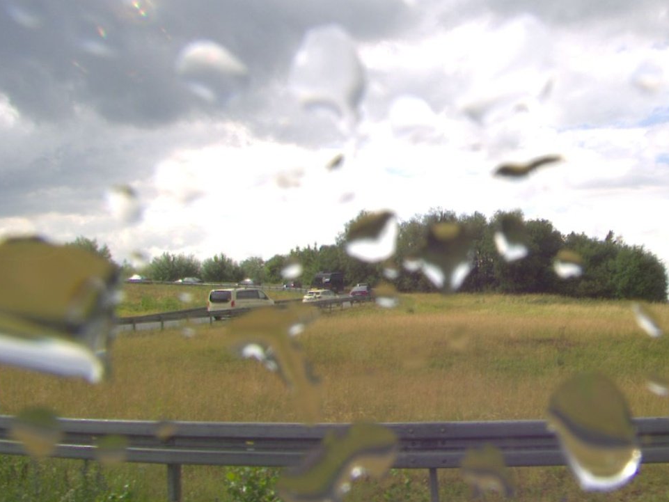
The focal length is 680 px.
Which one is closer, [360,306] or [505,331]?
[505,331]

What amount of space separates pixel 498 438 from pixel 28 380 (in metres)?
11.8

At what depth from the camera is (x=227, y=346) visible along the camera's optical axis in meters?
27.0

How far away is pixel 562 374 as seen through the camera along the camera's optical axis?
2018cm

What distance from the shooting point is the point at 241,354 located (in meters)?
25.0

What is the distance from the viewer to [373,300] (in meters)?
59.5

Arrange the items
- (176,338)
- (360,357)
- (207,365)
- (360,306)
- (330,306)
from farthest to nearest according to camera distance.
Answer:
(360,306) > (330,306) > (176,338) > (360,357) > (207,365)

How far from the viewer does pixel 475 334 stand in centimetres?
3073

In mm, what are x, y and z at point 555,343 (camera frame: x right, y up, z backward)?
(9103, -3630, -27023)

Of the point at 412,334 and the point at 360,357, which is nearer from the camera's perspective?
the point at 360,357

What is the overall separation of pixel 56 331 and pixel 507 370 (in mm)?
17505

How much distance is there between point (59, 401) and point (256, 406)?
3758mm

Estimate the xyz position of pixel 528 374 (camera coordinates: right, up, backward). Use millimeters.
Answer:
(6187, -3782, -21051)

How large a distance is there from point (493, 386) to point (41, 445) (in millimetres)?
14905

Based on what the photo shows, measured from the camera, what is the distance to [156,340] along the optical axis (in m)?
28.0

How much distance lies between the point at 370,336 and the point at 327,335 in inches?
83.6

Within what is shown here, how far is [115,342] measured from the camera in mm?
25427

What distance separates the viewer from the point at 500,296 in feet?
248

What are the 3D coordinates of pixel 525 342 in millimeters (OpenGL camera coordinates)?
(8061, -3719, -27849)

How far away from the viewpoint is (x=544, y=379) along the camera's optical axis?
66.4 feet

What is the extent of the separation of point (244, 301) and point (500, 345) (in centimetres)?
2018

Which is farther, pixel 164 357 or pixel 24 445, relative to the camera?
pixel 164 357

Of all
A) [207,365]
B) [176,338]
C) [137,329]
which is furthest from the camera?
[137,329]
